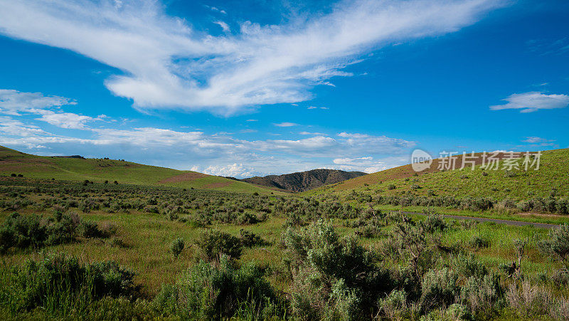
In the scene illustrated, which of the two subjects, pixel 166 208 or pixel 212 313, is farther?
pixel 166 208

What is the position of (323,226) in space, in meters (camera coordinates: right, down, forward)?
(0.89, 1.49, 5.10)

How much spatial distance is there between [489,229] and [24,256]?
2158cm

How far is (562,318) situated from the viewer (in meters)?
4.08

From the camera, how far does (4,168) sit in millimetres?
76438

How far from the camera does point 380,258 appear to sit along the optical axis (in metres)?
6.29

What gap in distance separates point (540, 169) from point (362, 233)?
5086cm

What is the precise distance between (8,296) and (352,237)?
269 inches

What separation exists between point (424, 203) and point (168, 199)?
4000cm

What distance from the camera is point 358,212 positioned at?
21.9 meters

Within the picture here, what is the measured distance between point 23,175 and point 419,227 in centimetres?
10534

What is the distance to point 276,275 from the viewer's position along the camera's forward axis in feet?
22.5

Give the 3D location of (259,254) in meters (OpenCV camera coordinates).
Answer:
(-1.09, 4.07, 9.82)

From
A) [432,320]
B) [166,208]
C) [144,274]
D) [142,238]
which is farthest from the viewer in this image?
[166,208]

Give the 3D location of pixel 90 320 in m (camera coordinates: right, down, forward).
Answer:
(-3.39, 2.80, 3.96)

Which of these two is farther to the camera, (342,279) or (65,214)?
(65,214)

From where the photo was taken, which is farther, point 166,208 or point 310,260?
point 166,208

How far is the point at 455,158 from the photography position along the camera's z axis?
7606 cm

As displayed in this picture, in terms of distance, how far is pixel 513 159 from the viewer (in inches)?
2095

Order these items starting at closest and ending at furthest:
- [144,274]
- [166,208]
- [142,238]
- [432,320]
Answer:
[432,320] < [144,274] < [142,238] < [166,208]

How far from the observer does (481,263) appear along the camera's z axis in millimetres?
6254

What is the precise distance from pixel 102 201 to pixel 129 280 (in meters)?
28.6

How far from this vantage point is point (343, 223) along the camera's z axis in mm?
17266
